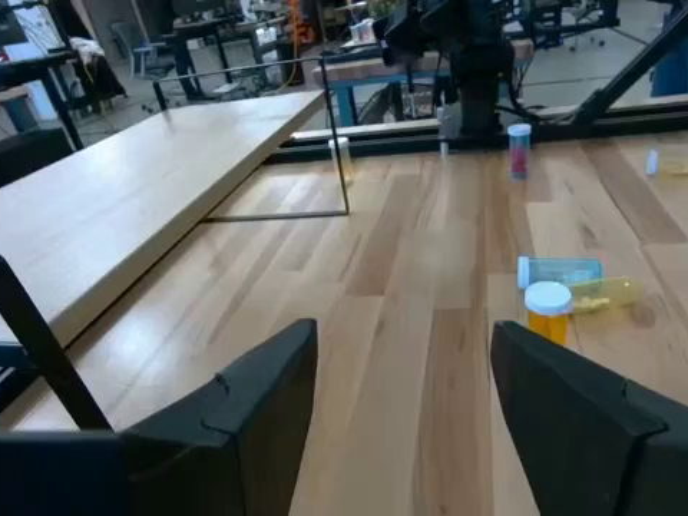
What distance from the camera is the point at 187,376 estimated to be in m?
0.357

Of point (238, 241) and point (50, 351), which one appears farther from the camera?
point (238, 241)

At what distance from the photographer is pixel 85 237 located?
245 mm

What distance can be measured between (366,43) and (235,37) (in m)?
3.541

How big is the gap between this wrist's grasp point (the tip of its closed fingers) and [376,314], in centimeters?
27.3

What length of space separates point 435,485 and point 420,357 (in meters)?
0.098

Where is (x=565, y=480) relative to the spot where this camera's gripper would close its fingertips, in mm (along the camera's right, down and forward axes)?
(20, 17, -35)

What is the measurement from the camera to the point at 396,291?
1.324 feet

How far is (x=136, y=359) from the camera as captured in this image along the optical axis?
1.271 feet

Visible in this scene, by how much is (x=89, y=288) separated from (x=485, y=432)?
0.217m

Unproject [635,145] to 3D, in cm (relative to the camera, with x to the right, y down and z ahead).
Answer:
(38.5, -14.9, 58.8)

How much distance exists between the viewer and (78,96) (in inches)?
164.87

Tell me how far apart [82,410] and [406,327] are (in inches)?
9.03

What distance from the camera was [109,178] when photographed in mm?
336

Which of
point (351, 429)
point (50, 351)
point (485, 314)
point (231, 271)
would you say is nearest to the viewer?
point (50, 351)

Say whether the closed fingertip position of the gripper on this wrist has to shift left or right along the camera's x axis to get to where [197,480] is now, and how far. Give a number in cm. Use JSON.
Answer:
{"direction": "left", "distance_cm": 3.1}

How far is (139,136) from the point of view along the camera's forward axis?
44.4 centimetres

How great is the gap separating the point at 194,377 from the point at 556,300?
0.856 feet

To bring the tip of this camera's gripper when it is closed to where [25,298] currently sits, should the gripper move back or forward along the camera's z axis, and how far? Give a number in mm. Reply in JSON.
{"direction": "forward", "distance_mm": 54}

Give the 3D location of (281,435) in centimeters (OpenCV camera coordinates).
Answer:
(-1.0, 2.8, 7.5)

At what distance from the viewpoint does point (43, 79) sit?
3.659 metres

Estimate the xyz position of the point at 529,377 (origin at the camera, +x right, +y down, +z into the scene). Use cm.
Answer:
(3.5, 2.3, 8.5)

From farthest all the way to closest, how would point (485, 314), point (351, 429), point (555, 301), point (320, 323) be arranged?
point (320, 323), point (485, 314), point (351, 429), point (555, 301)

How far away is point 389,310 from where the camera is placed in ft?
1.255

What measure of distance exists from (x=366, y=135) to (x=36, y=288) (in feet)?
2.103

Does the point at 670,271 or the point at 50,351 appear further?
the point at 670,271

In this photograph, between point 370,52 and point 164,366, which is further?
point 370,52
